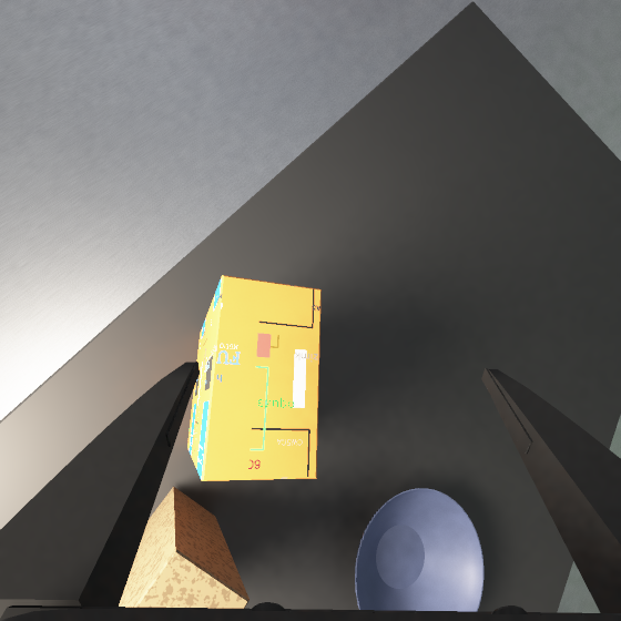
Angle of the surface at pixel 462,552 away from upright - 45 deg
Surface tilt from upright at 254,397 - 90 deg
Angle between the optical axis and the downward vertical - 24 deg
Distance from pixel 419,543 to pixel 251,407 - 27.0cm
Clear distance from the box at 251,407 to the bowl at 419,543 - 10.5cm
